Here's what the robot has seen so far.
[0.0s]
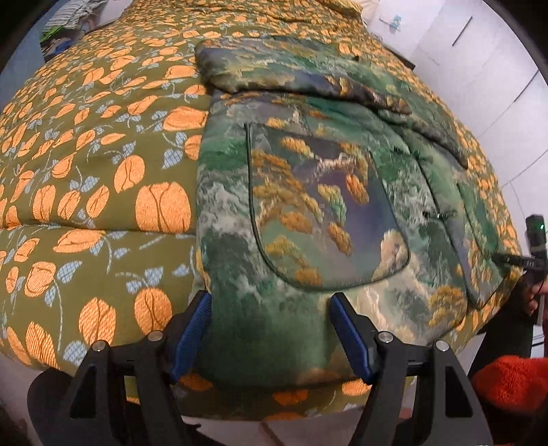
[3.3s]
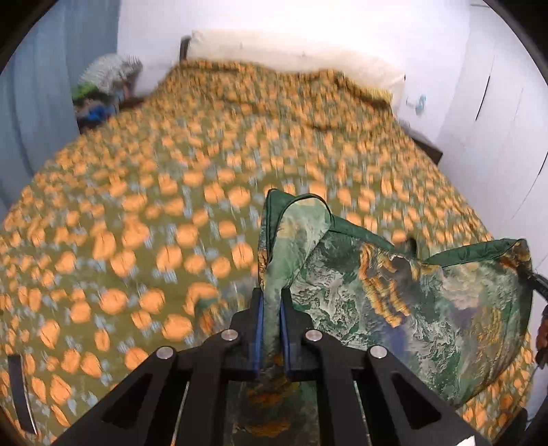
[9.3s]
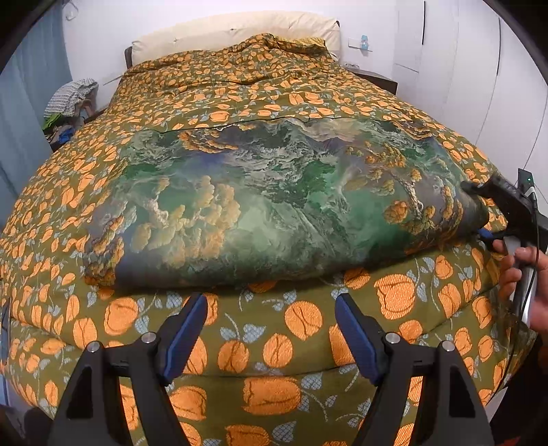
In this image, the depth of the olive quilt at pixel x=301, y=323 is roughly 6.9in.
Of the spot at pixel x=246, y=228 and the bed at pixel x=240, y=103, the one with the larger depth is the bed at pixel x=240, y=103.
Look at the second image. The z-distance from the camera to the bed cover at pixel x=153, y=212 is 13.4in.
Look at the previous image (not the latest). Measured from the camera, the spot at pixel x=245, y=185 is 16.2in away.
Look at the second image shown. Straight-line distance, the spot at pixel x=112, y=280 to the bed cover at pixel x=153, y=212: 5.8in.
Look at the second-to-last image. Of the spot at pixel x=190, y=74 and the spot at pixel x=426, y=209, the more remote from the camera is the spot at pixel x=190, y=74.
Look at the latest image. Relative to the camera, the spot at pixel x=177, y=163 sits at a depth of 8.9in.
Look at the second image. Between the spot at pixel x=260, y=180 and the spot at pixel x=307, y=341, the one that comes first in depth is the spot at pixel x=307, y=341.
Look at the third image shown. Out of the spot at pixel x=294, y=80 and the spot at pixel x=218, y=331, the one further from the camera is the spot at pixel x=294, y=80.
